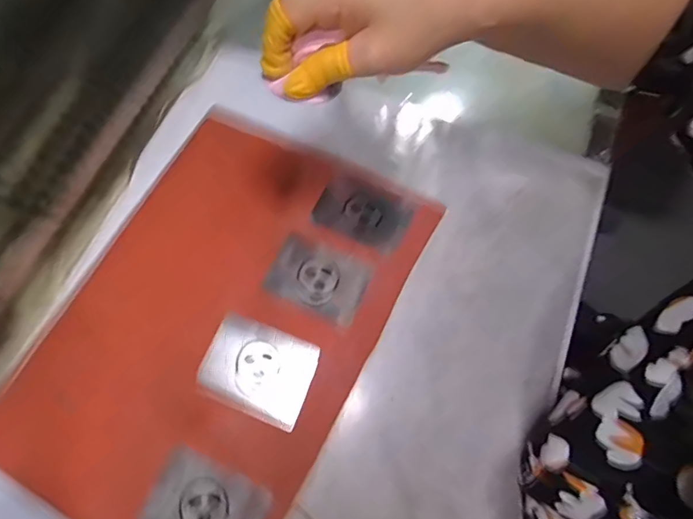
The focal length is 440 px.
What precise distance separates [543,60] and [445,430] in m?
0.276

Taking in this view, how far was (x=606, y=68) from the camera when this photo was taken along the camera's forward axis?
0.324m

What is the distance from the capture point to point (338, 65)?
25.6 centimetres

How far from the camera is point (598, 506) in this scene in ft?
0.756

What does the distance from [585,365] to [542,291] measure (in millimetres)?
108

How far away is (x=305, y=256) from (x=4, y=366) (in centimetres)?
28.3

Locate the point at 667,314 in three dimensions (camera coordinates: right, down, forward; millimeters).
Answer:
(159, 29, 247)

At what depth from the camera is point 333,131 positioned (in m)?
0.482

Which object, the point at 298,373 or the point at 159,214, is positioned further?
the point at 159,214

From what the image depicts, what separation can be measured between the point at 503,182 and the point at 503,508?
29.6cm

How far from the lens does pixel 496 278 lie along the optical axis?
417 millimetres

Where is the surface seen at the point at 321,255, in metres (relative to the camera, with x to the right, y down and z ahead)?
(-0.026, -0.003, 0.404)

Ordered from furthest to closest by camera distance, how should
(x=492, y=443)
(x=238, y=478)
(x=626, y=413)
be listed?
1. (x=492, y=443)
2. (x=238, y=478)
3. (x=626, y=413)

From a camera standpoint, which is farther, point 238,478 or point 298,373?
point 298,373

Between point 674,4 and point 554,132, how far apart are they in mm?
269

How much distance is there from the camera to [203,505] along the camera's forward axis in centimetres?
31.2

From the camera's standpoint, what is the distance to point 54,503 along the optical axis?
0.301m

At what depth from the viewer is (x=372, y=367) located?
37.3 centimetres

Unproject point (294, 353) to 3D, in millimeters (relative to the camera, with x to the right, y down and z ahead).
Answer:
(-46, 81, 369)

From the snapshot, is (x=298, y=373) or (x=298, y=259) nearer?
(x=298, y=373)

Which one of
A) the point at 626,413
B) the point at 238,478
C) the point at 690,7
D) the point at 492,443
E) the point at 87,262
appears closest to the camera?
the point at 626,413

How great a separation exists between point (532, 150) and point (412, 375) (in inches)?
10.44

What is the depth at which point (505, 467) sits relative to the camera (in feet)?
1.146
